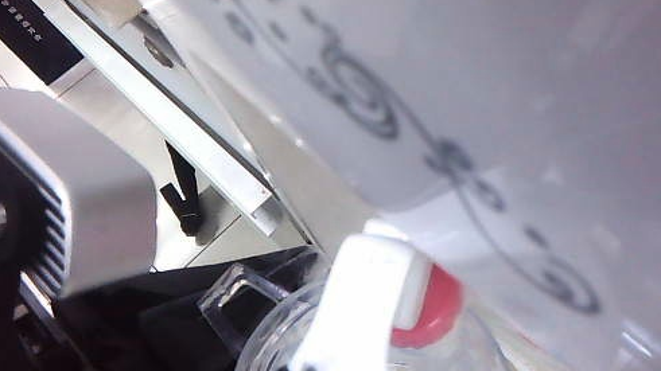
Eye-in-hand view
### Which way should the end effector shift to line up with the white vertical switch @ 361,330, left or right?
right

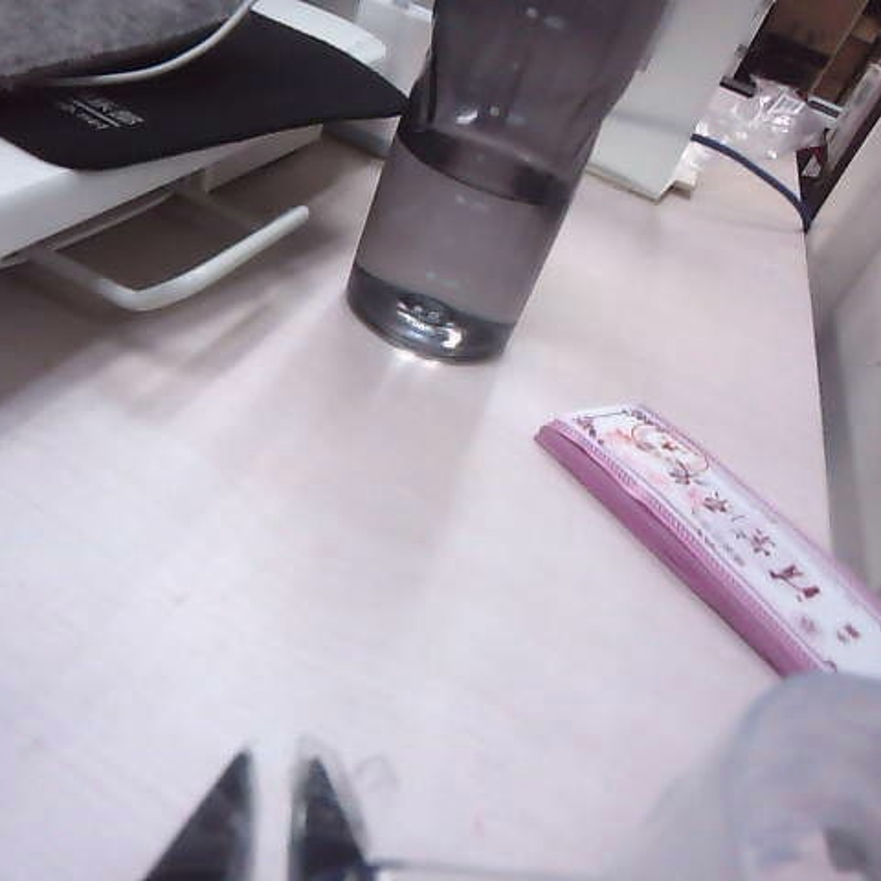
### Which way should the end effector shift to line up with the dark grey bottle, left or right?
right

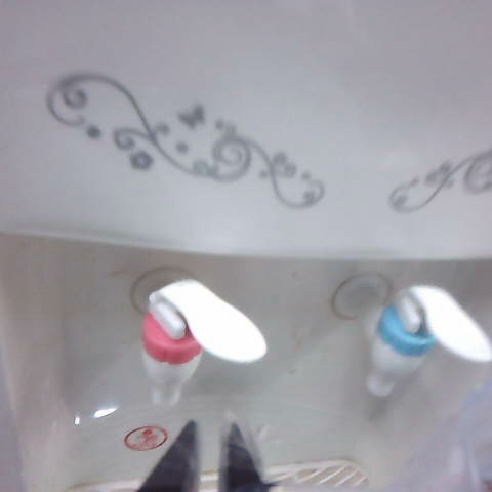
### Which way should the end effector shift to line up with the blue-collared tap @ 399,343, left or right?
right

